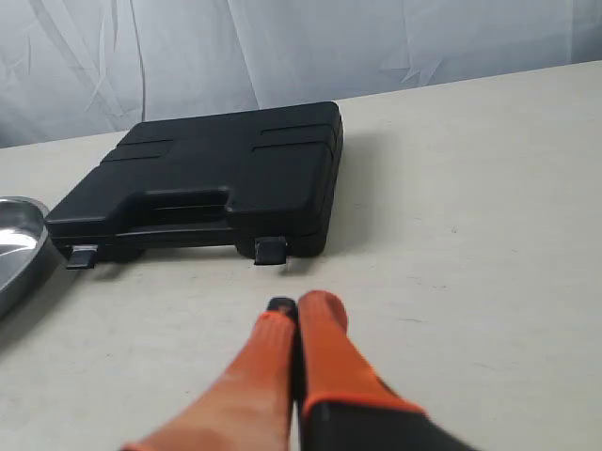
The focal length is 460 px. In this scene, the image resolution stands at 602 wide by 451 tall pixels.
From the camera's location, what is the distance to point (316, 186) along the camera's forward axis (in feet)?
1.303

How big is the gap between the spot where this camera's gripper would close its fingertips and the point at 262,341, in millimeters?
30

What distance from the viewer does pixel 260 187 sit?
0.412 meters

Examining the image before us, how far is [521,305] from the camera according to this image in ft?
1.049

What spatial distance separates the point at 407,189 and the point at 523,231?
11.3 centimetres

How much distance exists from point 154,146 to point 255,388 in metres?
0.495

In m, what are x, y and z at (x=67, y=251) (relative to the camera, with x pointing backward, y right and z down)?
(-0.446, -0.222, 0.043)

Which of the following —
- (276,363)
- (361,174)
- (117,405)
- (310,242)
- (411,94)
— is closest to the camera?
(276,363)

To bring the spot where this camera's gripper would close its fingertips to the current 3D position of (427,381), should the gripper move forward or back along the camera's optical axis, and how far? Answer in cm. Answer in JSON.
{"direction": "forward", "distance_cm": 17.0}

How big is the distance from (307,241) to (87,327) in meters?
0.198

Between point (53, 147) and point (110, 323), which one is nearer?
point (110, 323)

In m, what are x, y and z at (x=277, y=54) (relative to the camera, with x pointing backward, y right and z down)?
(-0.716, -0.035, -0.233)

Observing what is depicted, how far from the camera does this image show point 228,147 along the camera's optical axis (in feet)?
1.615

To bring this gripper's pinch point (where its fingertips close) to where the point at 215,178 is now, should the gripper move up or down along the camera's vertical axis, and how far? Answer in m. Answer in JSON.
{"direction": "up", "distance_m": 0.058}

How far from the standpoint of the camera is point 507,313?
317mm

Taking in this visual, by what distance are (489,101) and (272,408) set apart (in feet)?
1.856

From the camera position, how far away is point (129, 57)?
0.754 m

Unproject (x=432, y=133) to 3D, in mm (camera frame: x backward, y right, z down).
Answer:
(-528, 151, -82)

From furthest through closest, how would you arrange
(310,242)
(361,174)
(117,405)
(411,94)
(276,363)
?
1. (411,94)
2. (361,174)
3. (310,242)
4. (117,405)
5. (276,363)

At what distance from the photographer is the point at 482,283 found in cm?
34.2

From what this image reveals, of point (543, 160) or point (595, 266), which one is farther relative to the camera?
point (543, 160)

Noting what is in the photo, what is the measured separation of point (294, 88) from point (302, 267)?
0.420 m

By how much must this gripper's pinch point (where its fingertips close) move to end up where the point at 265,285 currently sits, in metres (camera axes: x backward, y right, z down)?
(-0.268, -0.028, 0.034)

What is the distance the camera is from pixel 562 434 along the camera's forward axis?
249mm

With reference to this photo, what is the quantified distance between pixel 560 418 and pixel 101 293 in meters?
0.366

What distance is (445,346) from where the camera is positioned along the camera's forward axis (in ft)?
1.006

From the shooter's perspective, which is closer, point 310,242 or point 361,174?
point 310,242
